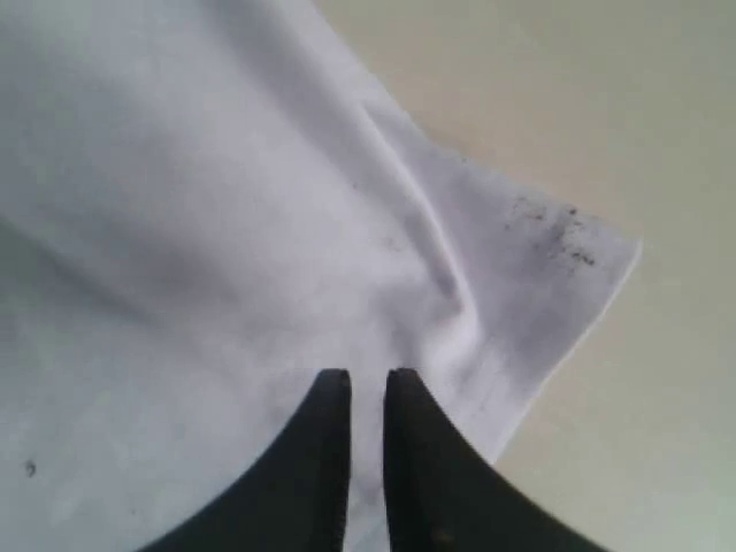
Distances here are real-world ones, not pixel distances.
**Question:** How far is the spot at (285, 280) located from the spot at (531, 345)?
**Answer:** ~0.074 m

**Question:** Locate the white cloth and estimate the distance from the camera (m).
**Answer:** (229, 230), 0.150 m

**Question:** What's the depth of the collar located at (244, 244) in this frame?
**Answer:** I can't find the collar in this picture.

